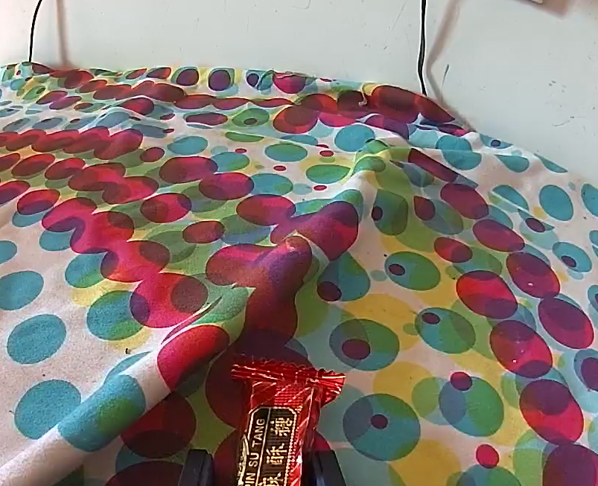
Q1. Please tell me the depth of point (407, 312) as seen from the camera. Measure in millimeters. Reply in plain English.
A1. Point (407, 312) sits about 173 millimetres away.

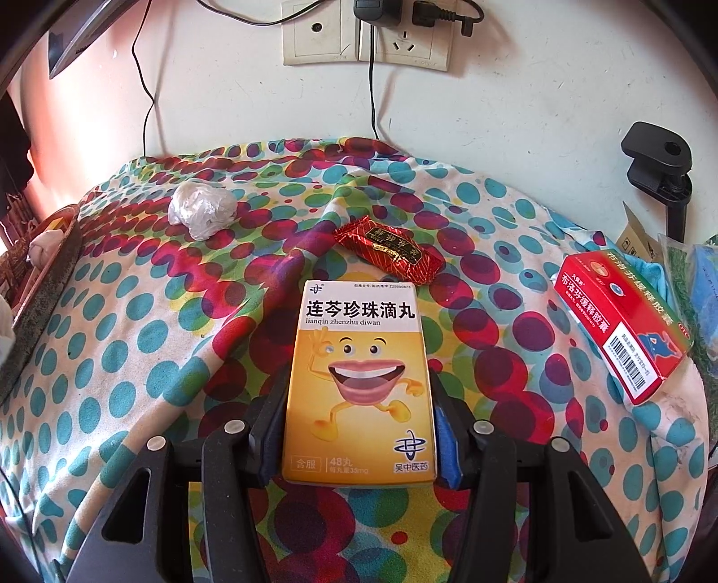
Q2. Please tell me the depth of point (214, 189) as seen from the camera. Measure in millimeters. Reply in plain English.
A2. Point (214, 189) sits about 183 millimetres away.

